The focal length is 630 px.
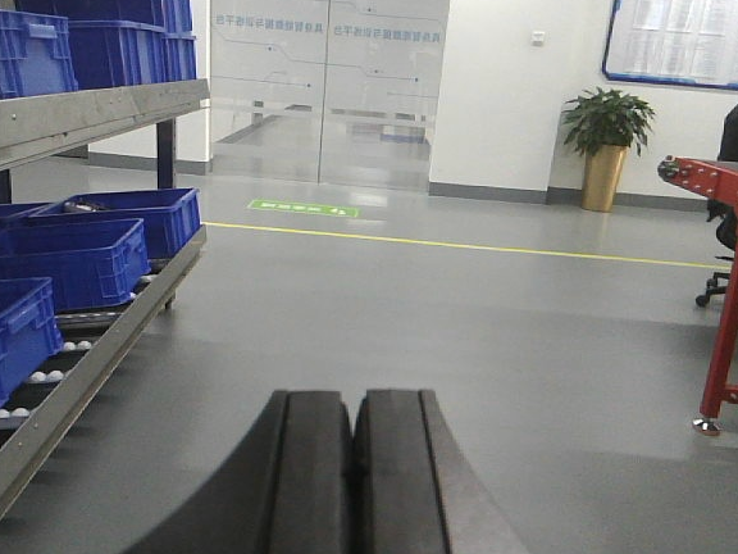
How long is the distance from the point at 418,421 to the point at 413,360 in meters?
2.143

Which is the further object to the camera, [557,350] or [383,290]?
[383,290]

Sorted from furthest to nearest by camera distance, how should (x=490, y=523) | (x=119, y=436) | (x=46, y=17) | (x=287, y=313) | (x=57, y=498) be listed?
(x=287, y=313)
(x=119, y=436)
(x=57, y=498)
(x=46, y=17)
(x=490, y=523)

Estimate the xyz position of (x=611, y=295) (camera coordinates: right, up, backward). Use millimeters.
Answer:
(1158, -86, -3054)

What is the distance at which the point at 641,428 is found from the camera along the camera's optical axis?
194.1cm

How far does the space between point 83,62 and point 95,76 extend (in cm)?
4.0

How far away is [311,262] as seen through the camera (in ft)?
10.314

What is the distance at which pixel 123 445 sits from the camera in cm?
163.4

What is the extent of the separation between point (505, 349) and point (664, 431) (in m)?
0.609

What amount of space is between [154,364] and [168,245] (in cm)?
39.6

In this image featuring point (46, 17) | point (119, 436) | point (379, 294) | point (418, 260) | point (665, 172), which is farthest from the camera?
point (418, 260)

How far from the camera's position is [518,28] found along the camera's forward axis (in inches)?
182.75

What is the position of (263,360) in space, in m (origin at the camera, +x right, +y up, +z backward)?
(-0.356, -0.285, -2.125)

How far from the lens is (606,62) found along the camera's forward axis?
4.902 m

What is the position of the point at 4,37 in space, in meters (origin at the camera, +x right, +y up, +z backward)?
(-0.601, 0.395, -1.000)

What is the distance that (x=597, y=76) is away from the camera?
194.38 inches

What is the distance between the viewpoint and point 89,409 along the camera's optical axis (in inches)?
69.63

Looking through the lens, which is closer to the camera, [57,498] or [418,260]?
[57,498]

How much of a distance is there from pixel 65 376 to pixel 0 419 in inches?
6.10

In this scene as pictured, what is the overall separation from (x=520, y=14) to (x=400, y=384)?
140.14 inches

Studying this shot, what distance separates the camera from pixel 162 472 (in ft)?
5.090

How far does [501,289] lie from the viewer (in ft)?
9.860

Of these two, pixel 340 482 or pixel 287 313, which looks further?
pixel 287 313
